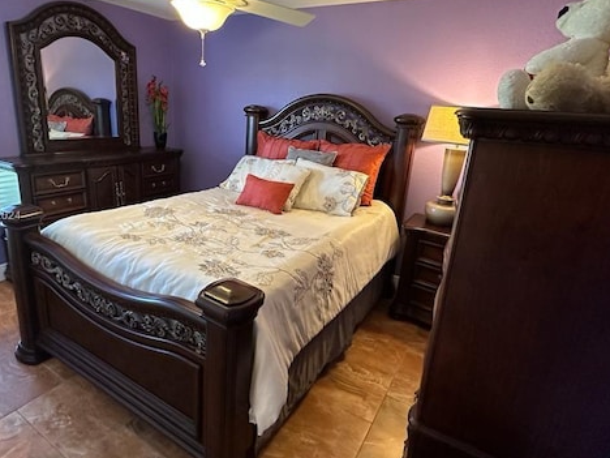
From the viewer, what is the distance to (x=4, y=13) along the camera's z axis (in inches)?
100

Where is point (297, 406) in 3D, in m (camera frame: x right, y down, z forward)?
(-0.05, 0.90, 1.96)

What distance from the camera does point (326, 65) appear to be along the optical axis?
322cm

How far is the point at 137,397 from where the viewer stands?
1.62m

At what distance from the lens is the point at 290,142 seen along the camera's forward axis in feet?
10.5

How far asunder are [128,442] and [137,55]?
3.48 m

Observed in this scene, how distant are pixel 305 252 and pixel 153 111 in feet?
9.48

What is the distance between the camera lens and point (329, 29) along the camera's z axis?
314 cm

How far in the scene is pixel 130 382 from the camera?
1645 mm

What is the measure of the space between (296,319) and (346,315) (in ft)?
2.36

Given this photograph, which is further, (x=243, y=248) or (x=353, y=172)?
(x=353, y=172)

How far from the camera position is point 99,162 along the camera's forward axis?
3064mm

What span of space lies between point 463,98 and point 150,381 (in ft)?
8.85

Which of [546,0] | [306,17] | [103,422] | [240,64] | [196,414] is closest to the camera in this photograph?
[196,414]

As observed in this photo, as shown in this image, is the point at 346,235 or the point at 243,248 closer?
the point at 243,248

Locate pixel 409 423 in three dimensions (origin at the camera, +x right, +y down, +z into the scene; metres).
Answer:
(0.27, 0.50, 1.03)

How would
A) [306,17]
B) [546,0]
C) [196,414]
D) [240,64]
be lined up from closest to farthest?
[196,414], [306,17], [546,0], [240,64]

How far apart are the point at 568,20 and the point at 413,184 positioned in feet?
7.35

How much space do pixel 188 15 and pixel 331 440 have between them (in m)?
2.15

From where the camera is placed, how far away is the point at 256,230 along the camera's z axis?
215cm

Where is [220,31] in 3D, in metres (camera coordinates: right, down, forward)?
(-0.84, -1.96, 3.60)

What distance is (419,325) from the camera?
2797 mm

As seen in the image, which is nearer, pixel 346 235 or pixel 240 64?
pixel 346 235
